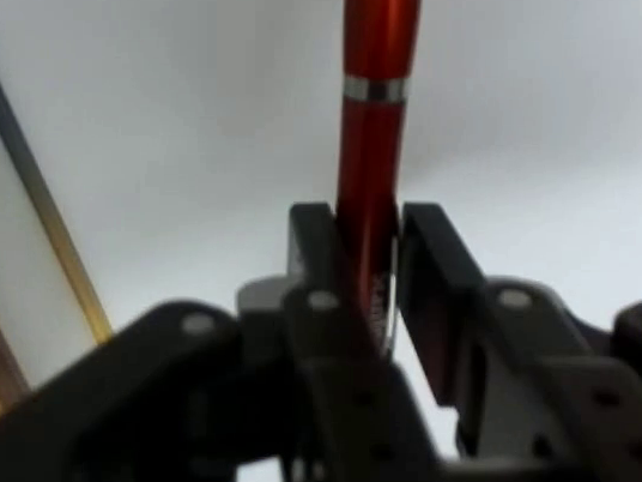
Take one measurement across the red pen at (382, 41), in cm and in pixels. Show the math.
Actual size ≈ 1.2 cm
Opposite edges: (344, 38), (415, 44)
Size in the image = √((415 - 344)² + (44 - 38)²) = 71 px
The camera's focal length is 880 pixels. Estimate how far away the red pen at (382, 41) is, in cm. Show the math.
Distance = focal length × actual size / size in the image = 880 × 1.2 / 71 = 14.9 cm
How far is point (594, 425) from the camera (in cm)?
9.3
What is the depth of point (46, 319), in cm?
23.0
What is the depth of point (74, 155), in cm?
22.4
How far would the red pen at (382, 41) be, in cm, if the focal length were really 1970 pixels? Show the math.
Distance = focal length × actual size / size in the image = 1970 × 1.2 / 71 = 33.3 cm
